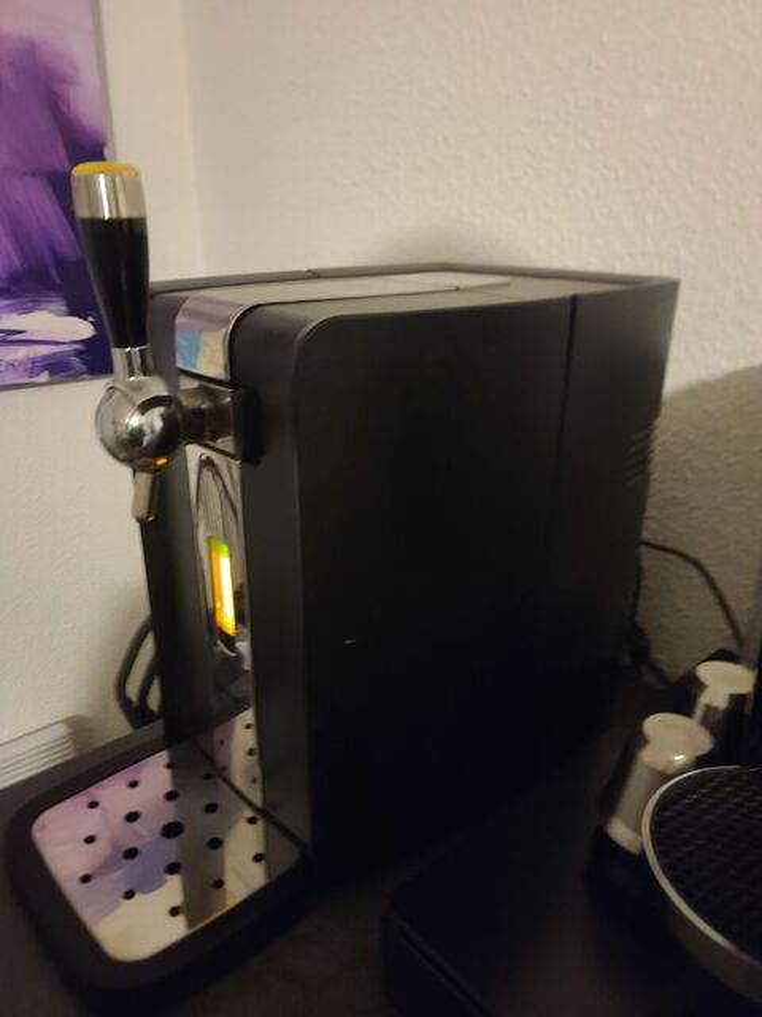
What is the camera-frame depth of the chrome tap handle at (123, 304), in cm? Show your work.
Edges: (104, 160), (149, 517)
Real span across the line of sight ≈ 19.7 cm
Span in pixels = √((149 - 104)² + (517 - 160)²) = 360 px
Focal length ≈ 730 px
Distance = focal length · real span / span in pixels = 730 · 19.7 / 360 = 39.9 cm
